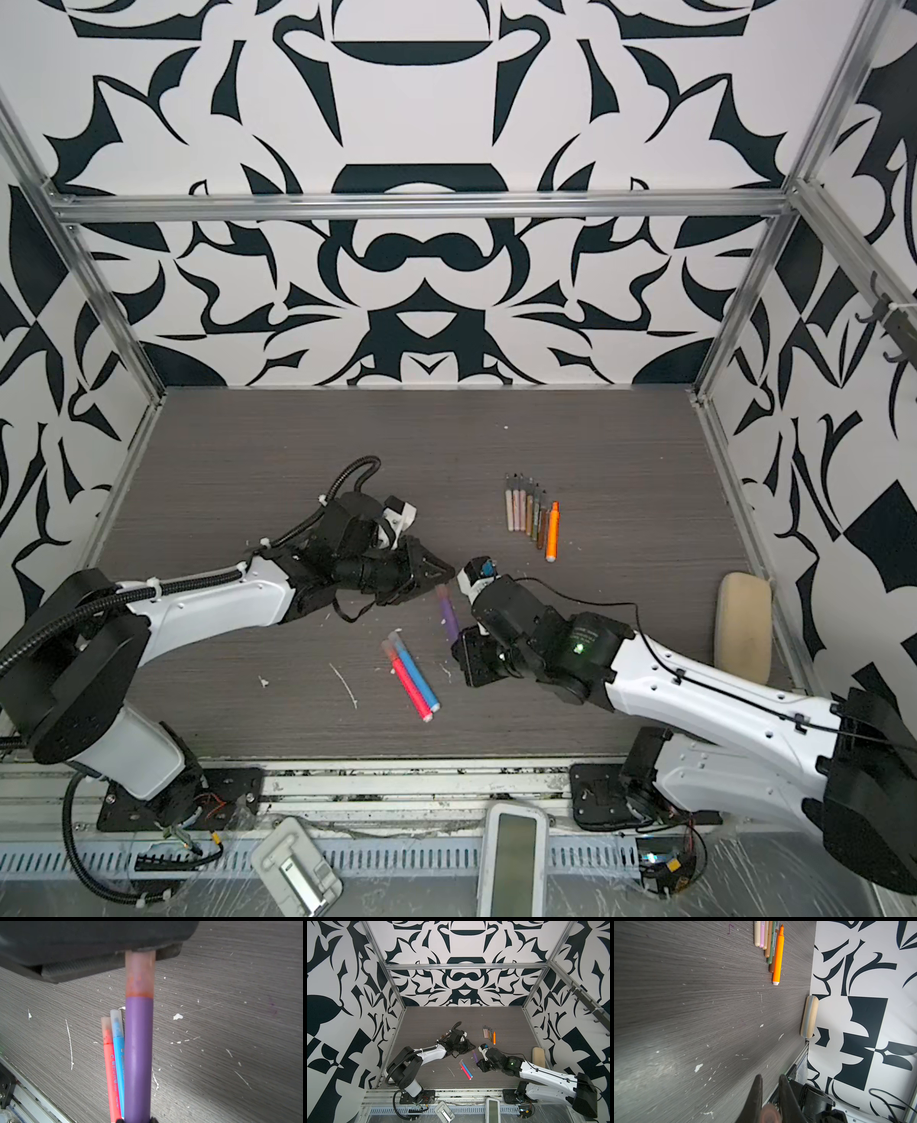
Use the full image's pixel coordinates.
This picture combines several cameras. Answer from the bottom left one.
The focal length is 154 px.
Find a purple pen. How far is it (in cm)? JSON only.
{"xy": [138, 1054], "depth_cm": 7.9}
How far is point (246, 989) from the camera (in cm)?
15.7
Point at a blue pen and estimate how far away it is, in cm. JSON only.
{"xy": [118, 1042], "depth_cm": 19.9}
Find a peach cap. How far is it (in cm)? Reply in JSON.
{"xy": [139, 973], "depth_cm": 7.6}
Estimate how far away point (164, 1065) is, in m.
0.186
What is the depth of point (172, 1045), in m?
0.184
